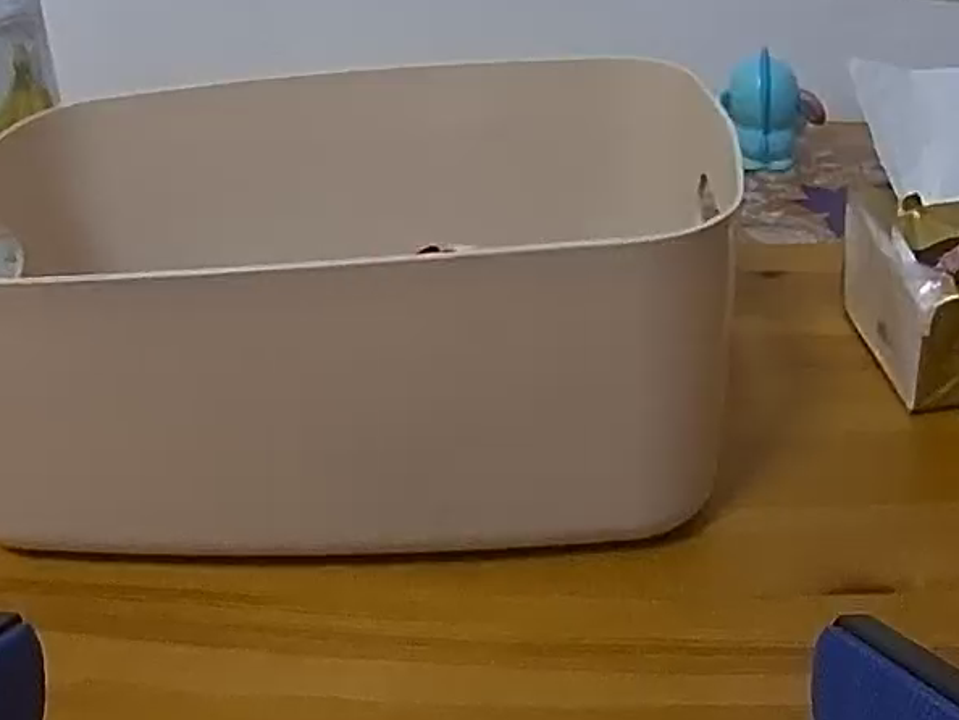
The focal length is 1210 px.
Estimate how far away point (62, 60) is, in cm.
79.6
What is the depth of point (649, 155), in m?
0.493
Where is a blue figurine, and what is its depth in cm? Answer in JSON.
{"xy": [764, 96], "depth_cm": 65.2}
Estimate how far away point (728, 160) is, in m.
0.391
